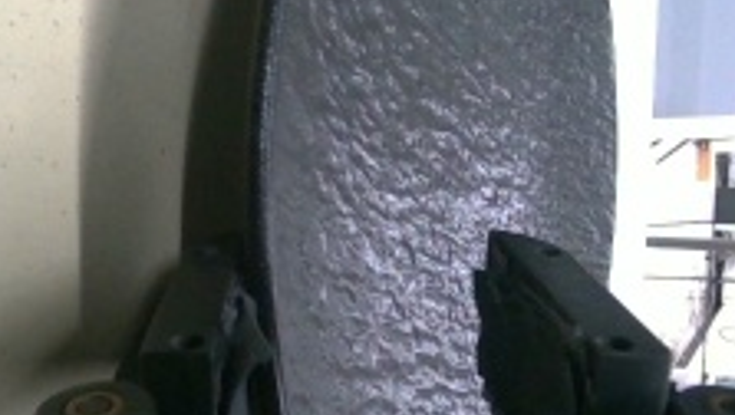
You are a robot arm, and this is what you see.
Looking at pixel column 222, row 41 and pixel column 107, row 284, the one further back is pixel column 222, row 41.
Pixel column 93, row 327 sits 3.7 inches from the camera.
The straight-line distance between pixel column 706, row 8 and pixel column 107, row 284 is 89.2 inches.
